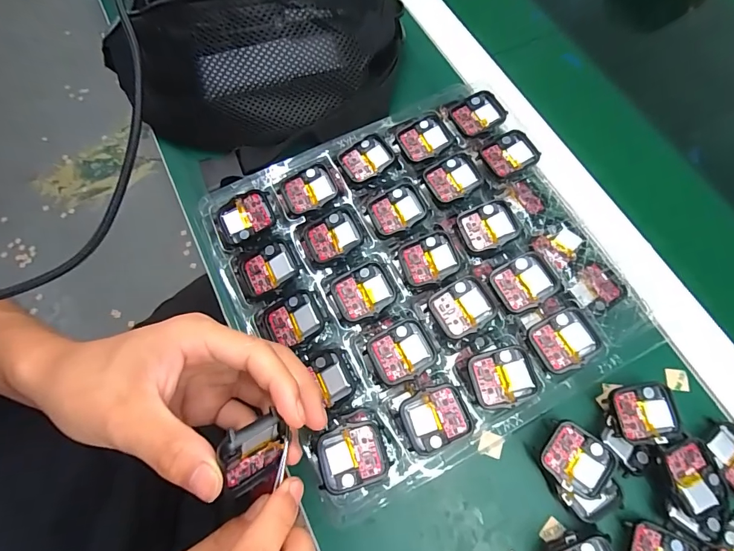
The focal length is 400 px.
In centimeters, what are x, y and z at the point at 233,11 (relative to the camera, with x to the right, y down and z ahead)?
(-10.0, -19.8, 29.7)

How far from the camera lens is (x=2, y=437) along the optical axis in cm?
27.8

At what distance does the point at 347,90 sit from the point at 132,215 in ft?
3.380

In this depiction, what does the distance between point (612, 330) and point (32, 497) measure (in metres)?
0.436

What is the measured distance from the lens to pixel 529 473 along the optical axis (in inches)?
10.91

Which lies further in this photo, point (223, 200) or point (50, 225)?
point (50, 225)

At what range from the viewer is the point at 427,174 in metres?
0.334

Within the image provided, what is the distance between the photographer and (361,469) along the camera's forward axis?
25.5 cm

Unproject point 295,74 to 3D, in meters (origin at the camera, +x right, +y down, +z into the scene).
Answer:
(-0.061, -0.171, 0.337)

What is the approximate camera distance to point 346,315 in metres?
0.291

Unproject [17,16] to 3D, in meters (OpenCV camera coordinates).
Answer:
(-1.243, -0.923, 1.411)

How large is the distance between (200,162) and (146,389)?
0.238 m

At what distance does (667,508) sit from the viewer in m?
0.259

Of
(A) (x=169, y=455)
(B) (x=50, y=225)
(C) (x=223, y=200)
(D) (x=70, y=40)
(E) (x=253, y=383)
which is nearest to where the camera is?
(A) (x=169, y=455)

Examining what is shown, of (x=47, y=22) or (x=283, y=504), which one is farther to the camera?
(x=47, y=22)

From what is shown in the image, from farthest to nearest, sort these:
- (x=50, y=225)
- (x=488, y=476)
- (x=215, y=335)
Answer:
(x=50, y=225) → (x=488, y=476) → (x=215, y=335)

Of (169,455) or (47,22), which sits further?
(47,22)

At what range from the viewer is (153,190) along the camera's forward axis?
1175mm

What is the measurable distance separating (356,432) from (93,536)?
22.9 cm

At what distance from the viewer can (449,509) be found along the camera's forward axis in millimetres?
269

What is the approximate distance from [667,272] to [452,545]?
27.5cm

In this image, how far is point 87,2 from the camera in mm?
1295

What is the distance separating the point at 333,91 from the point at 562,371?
0.293 metres
